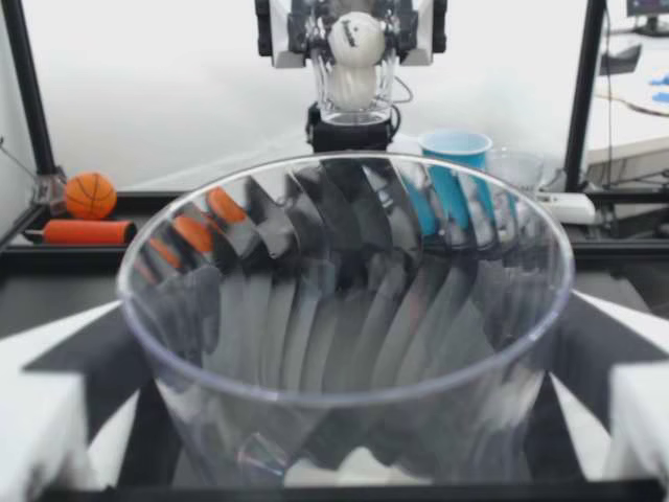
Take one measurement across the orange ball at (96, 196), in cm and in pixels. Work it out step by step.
True span ≈ 6.6 cm
Endpoints: (64, 196), (116, 196)
Apparent span = 116 - 64 = 52 px
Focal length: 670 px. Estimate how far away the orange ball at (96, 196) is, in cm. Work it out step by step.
Distance = focal length * true span / apparent span = 670 * 6.6 / 52 = 85.0 cm
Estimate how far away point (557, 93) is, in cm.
93.5
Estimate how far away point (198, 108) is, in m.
1.001
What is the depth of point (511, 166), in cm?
83.9
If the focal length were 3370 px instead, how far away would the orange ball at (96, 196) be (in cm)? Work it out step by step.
Distance = focal length * true span / apparent span = 3370 * 6.6 / 52 = 427.7 cm
